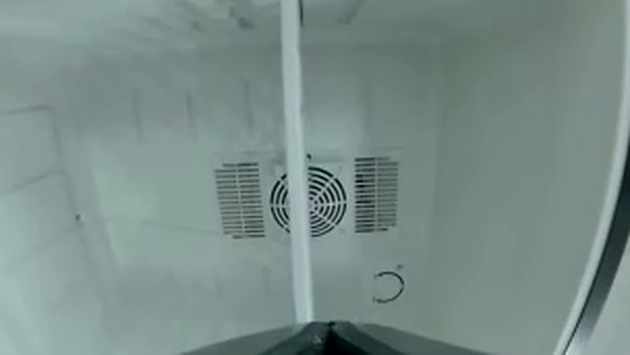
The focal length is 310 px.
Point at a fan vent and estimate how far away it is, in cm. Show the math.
Pixel: (374, 173)
Edges: (376, 156), (376, 231)
Span in the image = 231 - 156 = 75 px
True span: about 8.4 cm
Depth = focal length * true span / span in the image = 310 * 8.4 / 75 = 34.7 cm
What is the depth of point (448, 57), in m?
0.287
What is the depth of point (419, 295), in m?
0.372
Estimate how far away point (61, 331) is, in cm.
23.3
